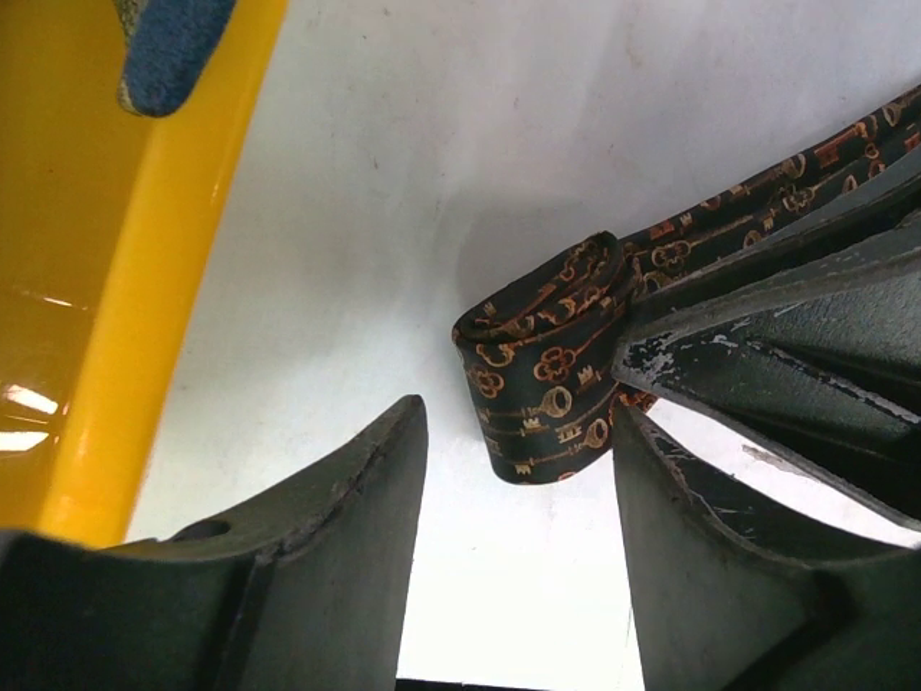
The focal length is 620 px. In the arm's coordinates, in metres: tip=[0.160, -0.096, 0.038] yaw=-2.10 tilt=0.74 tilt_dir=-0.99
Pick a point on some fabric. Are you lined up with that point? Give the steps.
Fabric: at (534, 339)
Where the gripper would land if lowered straight down: (504, 412)
Offset right in the image ≈ 0.006 m
Offset up in the image ≈ 0.020 m
Image right, in the arm's axes = (cos(yaw), sin(yaw)) = (cos(-2.10), sin(-2.10)) = (-0.505, -0.863)
Image up, in the arm's axes = (-sin(yaw), cos(yaw)) = (0.863, -0.505)
Move = offset right × image right + offset up × image up = 0.006 × (-0.505, -0.863) + 0.020 × (0.863, -0.505) = (0.014, -0.015) m
Goal = tip + move = (0.160, -0.096) + (0.014, -0.015) = (0.174, -0.111) m
Length of the move = √(0.014² + (-0.015)²) = 0.021 m
Lined up (within 0.02 m)? 0.021 ≥ 0.02, so no
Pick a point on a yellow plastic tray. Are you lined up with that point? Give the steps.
Yellow plastic tray: at (68, 193)
Where the gripper would land if lowered straight down: (504, 412)
Offset right in the image ≈ -0.091 m
Offset up in the image ≈ 0.053 m
Image right, in the arm's axes = (cos(yaw), sin(yaw)) = (cos(-2.10), sin(-2.10)) = (-0.505, -0.863)
Image up, in the arm's axes = (-sin(yaw), cos(yaw)) = (0.863, -0.505)
Move = offset right × image right + offset up × image up = -0.091 × (-0.505, -0.863) + 0.053 × (0.863, -0.505) = (0.092, 0.052) m
Goal = tip + move = (0.160, -0.096) + (0.092, 0.052) = (0.252, -0.044) m
Length of the move = √(0.092² + 0.052²) = 0.106 m
Lined up (within 0.02 m)? 0.106 ≥ 0.02, so no
